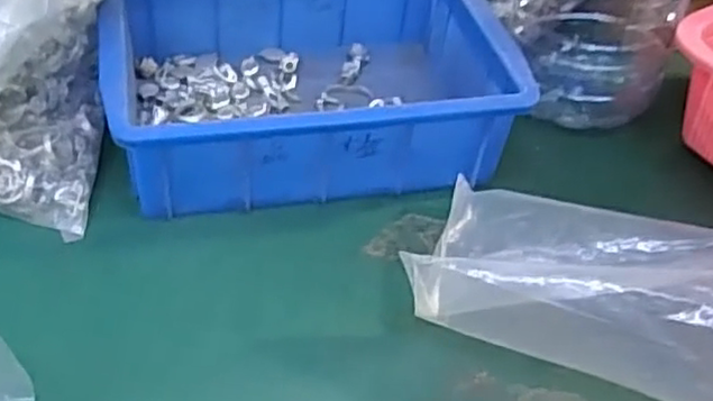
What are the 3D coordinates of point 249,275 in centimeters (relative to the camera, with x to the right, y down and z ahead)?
(-6.1, 4.3, 41.5)

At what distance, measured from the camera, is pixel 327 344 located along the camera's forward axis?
38.7cm

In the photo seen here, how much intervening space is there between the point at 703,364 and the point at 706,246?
0.074 m

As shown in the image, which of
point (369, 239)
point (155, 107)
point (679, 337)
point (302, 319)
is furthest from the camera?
point (155, 107)

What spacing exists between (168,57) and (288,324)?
24.0 centimetres

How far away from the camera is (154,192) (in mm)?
416

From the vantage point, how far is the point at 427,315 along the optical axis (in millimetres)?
379

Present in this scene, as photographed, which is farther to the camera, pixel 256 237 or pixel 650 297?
pixel 256 237

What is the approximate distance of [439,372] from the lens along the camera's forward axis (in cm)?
37.5

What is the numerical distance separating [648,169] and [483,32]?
0.485 ft

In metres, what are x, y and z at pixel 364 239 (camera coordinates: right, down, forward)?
(0.004, 0.023, 0.438)

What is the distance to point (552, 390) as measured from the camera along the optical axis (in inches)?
14.86

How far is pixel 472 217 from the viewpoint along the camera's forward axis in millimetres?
436

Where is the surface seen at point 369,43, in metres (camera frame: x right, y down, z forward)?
(0.008, -0.118, 0.571)

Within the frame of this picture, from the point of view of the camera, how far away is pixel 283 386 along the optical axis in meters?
0.367

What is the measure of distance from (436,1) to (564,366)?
11.02 inches

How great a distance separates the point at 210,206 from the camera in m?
0.432

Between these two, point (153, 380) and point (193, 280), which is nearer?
point (153, 380)

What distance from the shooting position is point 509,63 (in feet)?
1.490

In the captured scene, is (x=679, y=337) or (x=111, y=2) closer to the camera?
(x=679, y=337)

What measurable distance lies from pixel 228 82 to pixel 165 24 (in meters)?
0.061

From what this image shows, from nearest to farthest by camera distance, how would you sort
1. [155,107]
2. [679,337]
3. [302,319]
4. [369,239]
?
[679,337] → [302,319] → [369,239] → [155,107]

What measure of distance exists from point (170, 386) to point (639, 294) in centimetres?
22.5
